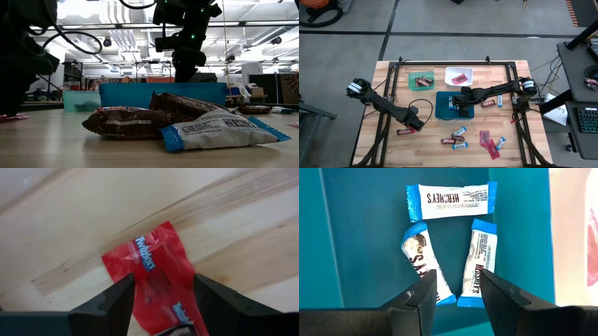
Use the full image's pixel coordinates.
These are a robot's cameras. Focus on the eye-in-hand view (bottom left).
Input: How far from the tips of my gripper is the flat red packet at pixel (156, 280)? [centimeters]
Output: 0.6 centimeters
